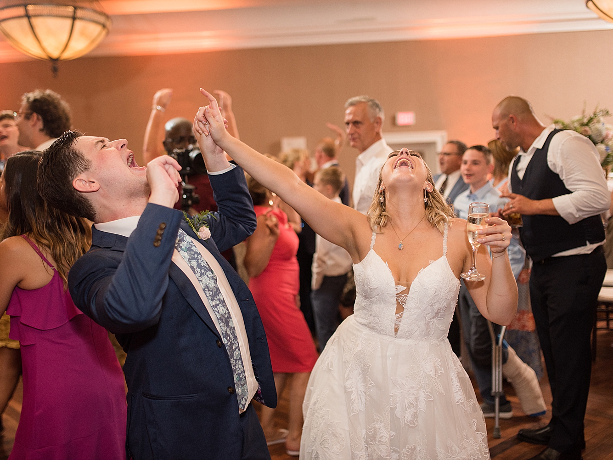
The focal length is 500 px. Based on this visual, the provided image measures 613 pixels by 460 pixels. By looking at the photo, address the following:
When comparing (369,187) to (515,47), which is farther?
(515,47)

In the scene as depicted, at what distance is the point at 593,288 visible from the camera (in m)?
2.35

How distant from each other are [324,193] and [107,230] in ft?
8.37

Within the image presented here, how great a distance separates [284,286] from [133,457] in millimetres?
1564

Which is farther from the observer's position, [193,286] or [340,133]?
[340,133]

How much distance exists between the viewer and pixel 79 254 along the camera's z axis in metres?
1.72

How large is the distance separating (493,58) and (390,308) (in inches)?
222

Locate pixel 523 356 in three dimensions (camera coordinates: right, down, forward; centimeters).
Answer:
(150, 88, 353)

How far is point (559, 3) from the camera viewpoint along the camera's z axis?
19.7ft

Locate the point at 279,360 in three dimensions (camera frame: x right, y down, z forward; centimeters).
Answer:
(-15, 71, 273)

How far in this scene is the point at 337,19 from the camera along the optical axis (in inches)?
242

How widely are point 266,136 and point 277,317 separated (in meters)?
4.26

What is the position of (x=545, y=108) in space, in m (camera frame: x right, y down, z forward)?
(2.98, -1.52, 6.36)

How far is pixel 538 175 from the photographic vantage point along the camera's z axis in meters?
2.49

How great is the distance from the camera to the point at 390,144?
260 inches

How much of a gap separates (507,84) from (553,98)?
58cm

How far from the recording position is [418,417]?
5.14 ft

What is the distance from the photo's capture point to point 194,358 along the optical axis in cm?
121

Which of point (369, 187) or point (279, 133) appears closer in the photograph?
point (369, 187)

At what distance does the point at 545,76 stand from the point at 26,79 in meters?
6.67

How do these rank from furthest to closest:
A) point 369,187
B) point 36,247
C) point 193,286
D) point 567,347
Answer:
point 369,187, point 567,347, point 36,247, point 193,286

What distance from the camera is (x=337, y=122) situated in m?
6.53

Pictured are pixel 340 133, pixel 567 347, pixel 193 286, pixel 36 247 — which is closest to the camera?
pixel 193 286
